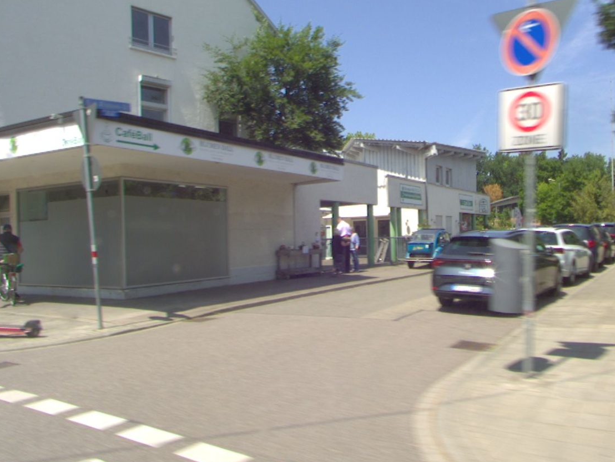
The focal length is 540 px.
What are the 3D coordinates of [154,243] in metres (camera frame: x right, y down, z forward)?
(-3.68, 0.29, 13.50)

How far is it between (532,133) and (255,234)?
1215 cm

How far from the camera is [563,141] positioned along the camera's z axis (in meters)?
4.97

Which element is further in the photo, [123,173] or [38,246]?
[38,246]

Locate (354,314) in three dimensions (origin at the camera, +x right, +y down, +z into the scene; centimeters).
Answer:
(89, 148, 1001)

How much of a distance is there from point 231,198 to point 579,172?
49155 mm

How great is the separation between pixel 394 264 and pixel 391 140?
9.98m

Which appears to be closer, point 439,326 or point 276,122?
point 439,326

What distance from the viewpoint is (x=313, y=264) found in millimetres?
19161

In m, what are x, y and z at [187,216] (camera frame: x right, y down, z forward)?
(-3.10, -0.36, 14.47)

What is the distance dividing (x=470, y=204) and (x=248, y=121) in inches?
907

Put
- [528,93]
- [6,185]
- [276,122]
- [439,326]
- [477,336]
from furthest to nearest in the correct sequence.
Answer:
[276,122]
[6,185]
[439,326]
[477,336]
[528,93]

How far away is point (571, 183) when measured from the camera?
5501 centimetres

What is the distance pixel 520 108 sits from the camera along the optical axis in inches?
206

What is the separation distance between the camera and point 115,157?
11.9 m

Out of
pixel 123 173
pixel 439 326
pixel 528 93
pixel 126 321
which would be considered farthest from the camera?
pixel 123 173

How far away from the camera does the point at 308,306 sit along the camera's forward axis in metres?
11.7

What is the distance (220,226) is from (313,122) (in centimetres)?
719

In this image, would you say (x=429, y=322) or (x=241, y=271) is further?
(x=241, y=271)

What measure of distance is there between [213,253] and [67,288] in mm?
3666

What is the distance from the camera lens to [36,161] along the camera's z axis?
12419 mm

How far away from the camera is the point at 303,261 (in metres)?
18.7

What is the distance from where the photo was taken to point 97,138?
9889 mm
